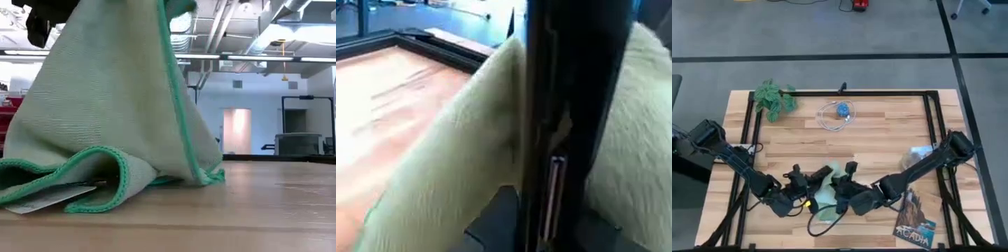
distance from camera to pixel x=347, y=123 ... 46.8 cm
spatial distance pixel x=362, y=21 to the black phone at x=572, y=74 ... 368.0 cm
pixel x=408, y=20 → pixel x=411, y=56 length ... 338.2 cm
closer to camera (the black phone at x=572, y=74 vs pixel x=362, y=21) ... The black phone at x=572, y=74
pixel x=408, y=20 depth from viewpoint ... 385.2 cm
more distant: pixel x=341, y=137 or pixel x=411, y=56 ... Pixel x=411, y=56
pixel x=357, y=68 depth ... 62.0 cm
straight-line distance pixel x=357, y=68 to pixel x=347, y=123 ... 18.5 cm
